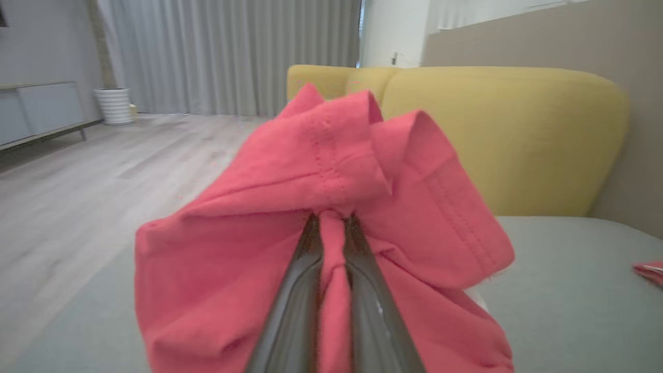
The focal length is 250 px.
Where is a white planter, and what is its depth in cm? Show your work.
Pixel: (111, 97)
Endpoints: (101, 108), (129, 104)
Apparent span = sqrt((129 - 101)^2 + (108 - 104)^2) = 28 px
Actual span: about 28.7 cm
Depth = focal length * actual span / apparent span = 250 * 28.7 / 28 = 256.2 cm
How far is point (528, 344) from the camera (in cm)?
25.8
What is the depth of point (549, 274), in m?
0.355
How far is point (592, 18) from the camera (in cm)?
68.7
